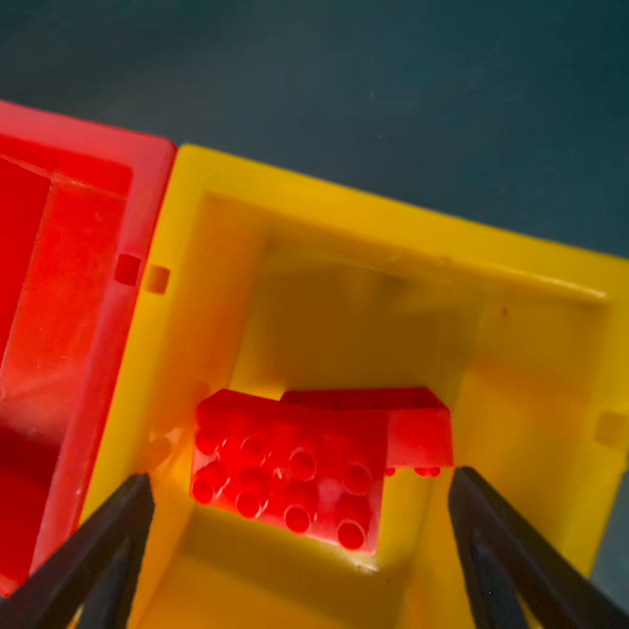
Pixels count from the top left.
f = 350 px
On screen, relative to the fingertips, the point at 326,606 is lower.
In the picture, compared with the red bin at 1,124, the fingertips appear lower.
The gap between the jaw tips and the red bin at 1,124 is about 13 cm.
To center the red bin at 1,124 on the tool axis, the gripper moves 8 cm left and 8 cm up.
